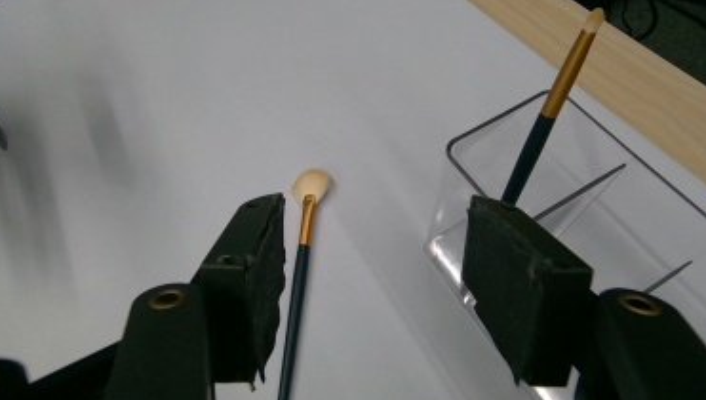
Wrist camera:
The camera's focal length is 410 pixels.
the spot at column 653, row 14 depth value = 156.1 centimetres
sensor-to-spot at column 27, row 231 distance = 27.8 centimetres
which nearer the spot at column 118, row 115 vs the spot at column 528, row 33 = the spot at column 118, row 115
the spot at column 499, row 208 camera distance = 9.4 centimetres
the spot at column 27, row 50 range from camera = 36.9 centimetres
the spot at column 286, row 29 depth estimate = 35.6 centimetres
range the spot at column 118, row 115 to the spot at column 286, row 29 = 15.7 centimetres
